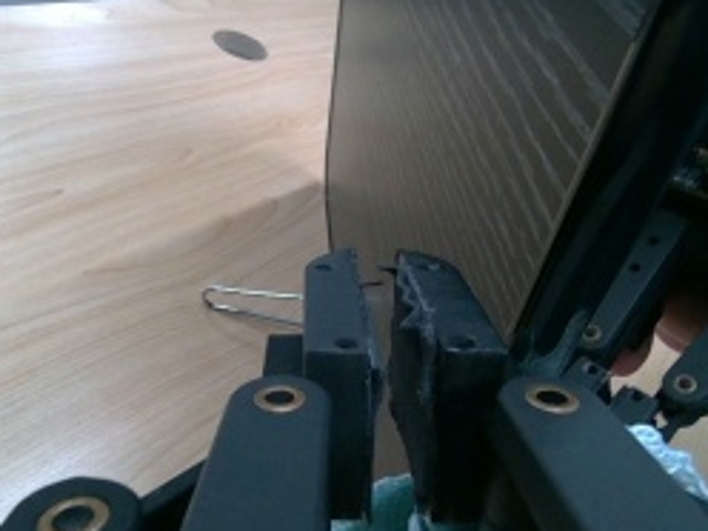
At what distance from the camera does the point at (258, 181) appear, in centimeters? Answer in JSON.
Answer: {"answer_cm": 41.2}
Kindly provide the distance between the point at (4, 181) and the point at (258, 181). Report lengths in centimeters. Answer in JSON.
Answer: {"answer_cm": 15.4}
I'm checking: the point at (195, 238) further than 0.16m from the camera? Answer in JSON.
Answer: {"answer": true}
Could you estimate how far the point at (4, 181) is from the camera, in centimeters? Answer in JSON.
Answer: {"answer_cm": 32.0}
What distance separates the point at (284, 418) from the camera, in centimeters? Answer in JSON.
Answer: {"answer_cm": 7.0}
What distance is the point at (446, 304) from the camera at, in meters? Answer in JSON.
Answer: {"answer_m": 0.092}
